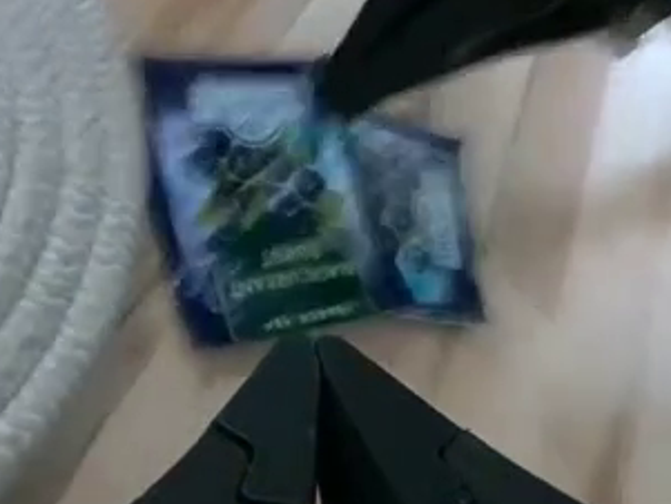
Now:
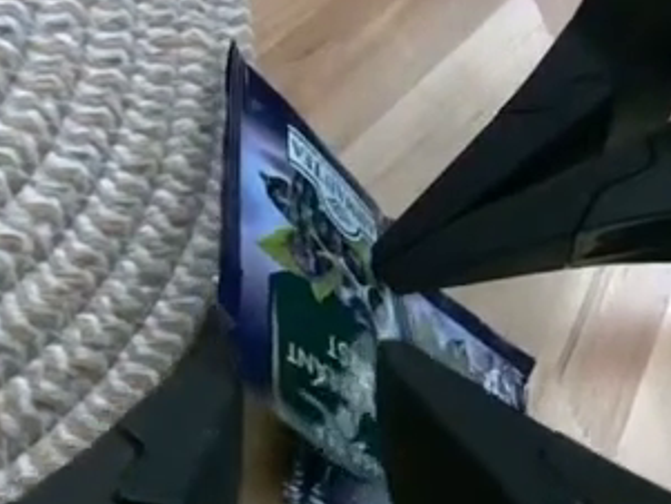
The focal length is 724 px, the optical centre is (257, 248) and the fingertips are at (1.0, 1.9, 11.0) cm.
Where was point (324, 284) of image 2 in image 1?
[252, 211]
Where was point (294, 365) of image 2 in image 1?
[238, 297]
